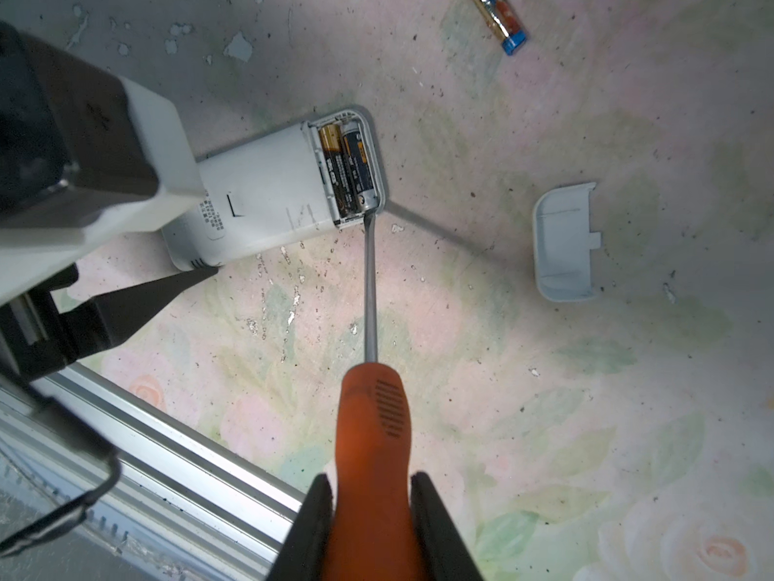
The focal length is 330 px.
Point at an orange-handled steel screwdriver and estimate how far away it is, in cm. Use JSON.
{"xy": [374, 549], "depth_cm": 6.7}
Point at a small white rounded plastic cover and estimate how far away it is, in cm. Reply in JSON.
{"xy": [565, 240], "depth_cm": 17.9}
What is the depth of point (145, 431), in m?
0.25
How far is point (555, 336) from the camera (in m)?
0.19
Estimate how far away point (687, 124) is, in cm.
16.3
